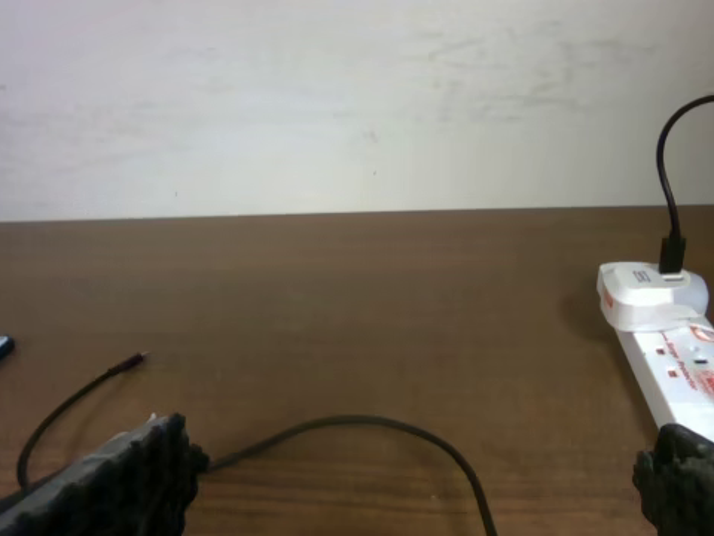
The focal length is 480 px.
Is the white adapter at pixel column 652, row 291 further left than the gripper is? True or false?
false

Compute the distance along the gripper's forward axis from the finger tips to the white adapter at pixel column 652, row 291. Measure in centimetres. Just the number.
23.2

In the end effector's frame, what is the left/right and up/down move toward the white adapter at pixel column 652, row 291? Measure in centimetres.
right: 16.0, down: 8.6

